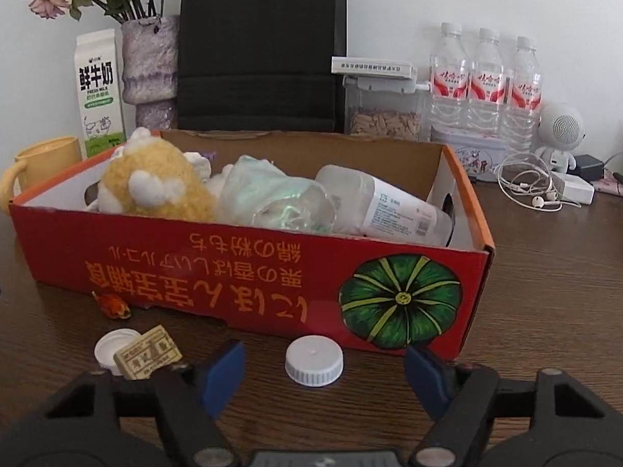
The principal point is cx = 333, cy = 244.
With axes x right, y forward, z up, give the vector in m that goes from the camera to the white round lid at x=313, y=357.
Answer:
(-0.006, 0.184, -0.050)
